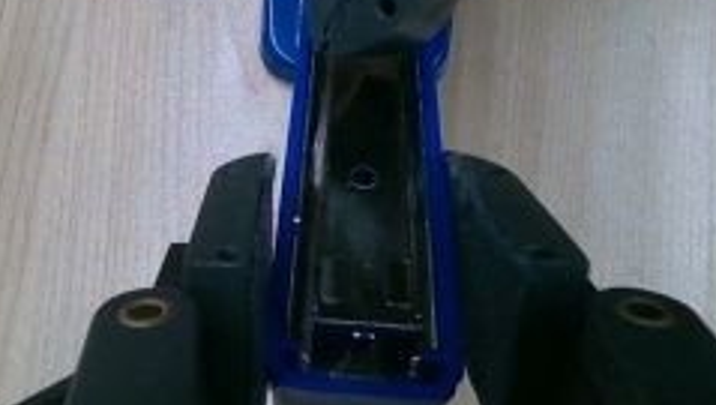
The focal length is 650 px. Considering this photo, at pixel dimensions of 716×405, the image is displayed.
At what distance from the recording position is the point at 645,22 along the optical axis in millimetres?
181

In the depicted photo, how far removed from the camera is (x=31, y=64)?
17.1 cm

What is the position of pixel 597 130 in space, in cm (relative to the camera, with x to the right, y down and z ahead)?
(6.2, -1.9, 17.6)

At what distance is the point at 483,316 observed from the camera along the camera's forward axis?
0.09m

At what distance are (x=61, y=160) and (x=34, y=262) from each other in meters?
0.03

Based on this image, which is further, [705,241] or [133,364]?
[705,241]

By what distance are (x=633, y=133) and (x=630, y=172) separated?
0.01 m

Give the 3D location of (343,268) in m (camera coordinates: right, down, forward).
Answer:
(-0.002, 0.008, 0.085)

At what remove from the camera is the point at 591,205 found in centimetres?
17.4

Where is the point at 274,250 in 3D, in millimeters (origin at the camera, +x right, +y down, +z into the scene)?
(-11, 6, 87)

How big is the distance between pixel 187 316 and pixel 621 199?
0.14 metres

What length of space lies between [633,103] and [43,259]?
16.1cm

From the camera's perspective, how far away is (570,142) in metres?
0.18

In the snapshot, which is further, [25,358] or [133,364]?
[25,358]

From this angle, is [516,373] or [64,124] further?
[64,124]

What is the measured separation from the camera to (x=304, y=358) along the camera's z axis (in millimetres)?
80

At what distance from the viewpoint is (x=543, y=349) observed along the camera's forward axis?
0.254ft

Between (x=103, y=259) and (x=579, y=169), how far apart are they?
4.97 inches

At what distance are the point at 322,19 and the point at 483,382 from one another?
0.198 ft

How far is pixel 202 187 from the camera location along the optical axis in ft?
0.55

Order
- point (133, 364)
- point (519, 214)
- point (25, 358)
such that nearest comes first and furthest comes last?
1. point (133, 364)
2. point (519, 214)
3. point (25, 358)

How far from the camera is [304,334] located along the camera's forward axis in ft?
0.27

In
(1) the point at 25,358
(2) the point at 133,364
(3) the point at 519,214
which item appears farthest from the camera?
(1) the point at 25,358
